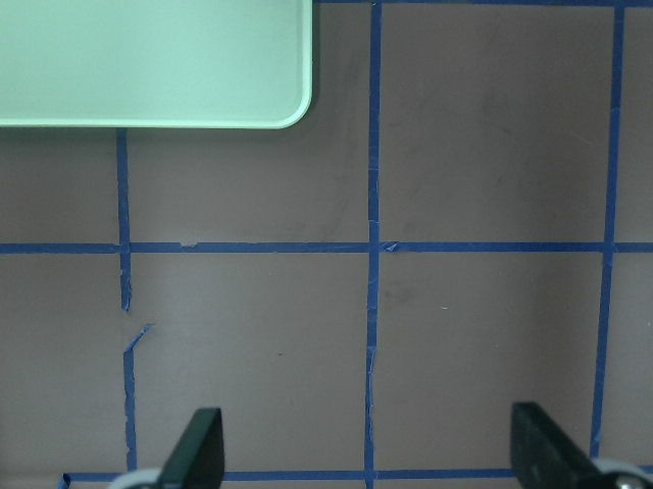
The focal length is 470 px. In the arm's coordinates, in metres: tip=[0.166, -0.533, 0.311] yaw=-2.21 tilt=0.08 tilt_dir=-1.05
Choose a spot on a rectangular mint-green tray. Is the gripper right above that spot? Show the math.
Rectangular mint-green tray: at (114, 63)
Going straight down, the gripper lands at: (333, 295)
Gap right in the picture ≈ -0.198 m
Gap up in the picture ≈ 0.221 m
Picture right, in the arm's axes = (cos(yaw), sin(yaw)) = (cos(-2.21), sin(-2.21)) = (-0.597, -0.803)
Picture up, in the arm's axes = (-sin(yaw), cos(yaw)) = (0.803, -0.597)
Move = gap right × picture right + gap up × picture up = -0.198 × (-0.597, -0.803) + 0.221 × (0.803, -0.597) = (0.296, 0.027) m
New position = tip + move = (0.166, -0.533) + (0.296, 0.027) = (0.462, -0.506) m
Length of the move = √(0.296² + 0.027²) = 0.297 m
Lined up (within 0.02 m)? 0.297 ≥ 0.02, so no
